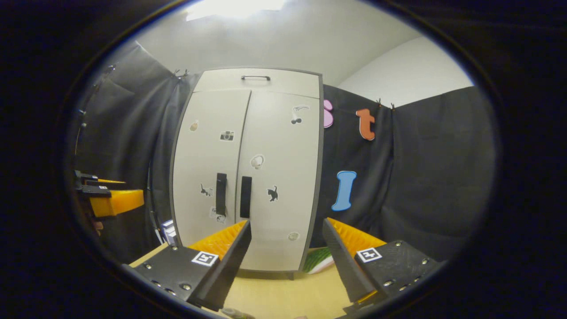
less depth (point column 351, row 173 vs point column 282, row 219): point column 282, row 219
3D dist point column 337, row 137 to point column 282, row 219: 746 mm
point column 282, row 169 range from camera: 395 mm
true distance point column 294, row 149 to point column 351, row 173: 694 mm
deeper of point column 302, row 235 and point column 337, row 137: point column 337, row 137
